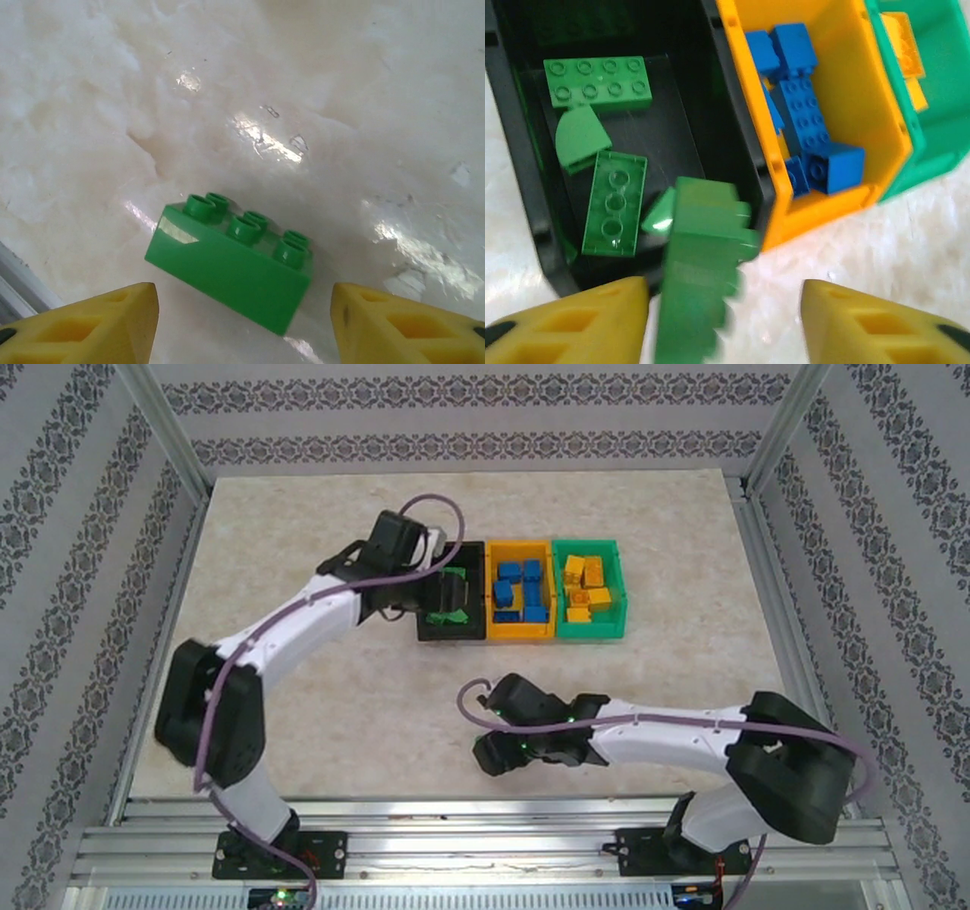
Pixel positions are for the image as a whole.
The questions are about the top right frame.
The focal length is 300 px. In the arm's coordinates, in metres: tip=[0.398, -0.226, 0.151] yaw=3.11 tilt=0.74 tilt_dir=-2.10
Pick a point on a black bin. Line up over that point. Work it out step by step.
Black bin: pixel (518, 159)
Where the gripper would land: (724, 293)
Error right in the image ≈ -0.072 m
Error up in the image ≈ 0.051 m
Image right, in the arm's axes = (cos(yaw), sin(yaw)) = (cos(3.11), sin(3.11)) = (-1.000, 0.032)
Image up, in the arm's axes = (-sin(yaw), cos(yaw)) = (-0.032, -1.000)
Move = error right × image right + error up × image up = -0.072 × (-1.000, 0.032) + 0.051 × (-0.032, -1.000) = (0.070, -0.053) m
New position = tip + move = (0.398, -0.226) + (0.070, -0.053) = (0.468, -0.279) m
Distance to move = √(0.070² + (-0.053)²) = 0.088 m
Lined up before moving (within 0.02 m)? 0.088 ≥ 0.02, so no
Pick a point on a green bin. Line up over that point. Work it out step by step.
Green bin: pixel (932, 145)
Where the gripper would land: (724, 293)
Error right in the image ≈ 0.280 m
Error up in the image ≈ 0.114 m
Image right, in the arm's axes = (cos(yaw), sin(yaw)) = (cos(3.11), sin(3.11)) = (-1.000, 0.032)
Image up, in the arm's axes = (-sin(yaw), cos(yaw)) = (-0.032, -1.000)
Move = error right × image right + error up × image up = 0.280 × (-1.000, 0.032) + 0.114 × (-0.032, -1.000) = (-0.284, -0.105) m
New position = tip + move = (0.398, -0.226) + (-0.284, -0.105) = (0.114, -0.331) m
Distance to move = √((-0.284)² + (-0.105)²) = 0.303 m
Lined up before moving (within 0.02 m)? 0.303 ≥ 0.02, so no
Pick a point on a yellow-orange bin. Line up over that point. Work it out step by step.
Yellow-orange bin: pixel (848, 83)
Where the gripper would land: (724, 293)
Error right in the image ≈ 0.139 m
Error up in the image ≈ 0.139 m
Image right, in the arm's axes = (cos(yaw), sin(yaw)) = (cos(3.11), sin(3.11)) = (-1.000, 0.032)
Image up, in the arm's axes = (-sin(yaw), cos(yaw)) = (-0.032, -1.000)
Move = error right × image right + error up × image up = 0.139 × (-1.000, 0.032) + 0.139 × (-0.032, -1.000) = (-0.143, -0.135) m
New position = tip + move = (0.398, -0.226) + (-0.143, -0.135) = (0.255, -0.361) m
Distance to move = √((-0.143)² + (-0.135)²) = 0.197 m
Lined up before moving (within 0.02 m)? 0.197 ≥ 0.02, so no
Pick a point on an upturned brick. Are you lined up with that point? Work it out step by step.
Upturned brick: pixel (614, 201)
Where the gripper would land: (724, 293)
Error right in the image ≈ -0.028 m
Error up in the image ≈ 0.041 m
Image right, in the arm's axes = (cos(yaw), sin(yaw)) = (cos(3.11), sin(3.11)) = (-1.000, 0.032)
Image up, in the arm's axes = (-sin(yaw), cos(yaw)) = (-0.032, -1.000)
Move = error right × image right + error up × image up = -0.028 × (-1.000, 0.032) + 0.041 × (-0.032, -1.000) = (0.027, -0.042) m
New position = tip + move = (0.398, -0.226) + (0.027, -0.042) = (0.425, -0.268) m
Distance to move = √(0.027² + (-0.042)²) = 0.050 m
Lined up (within 0.02 m)? 0.050 ≥ 0.02, so no
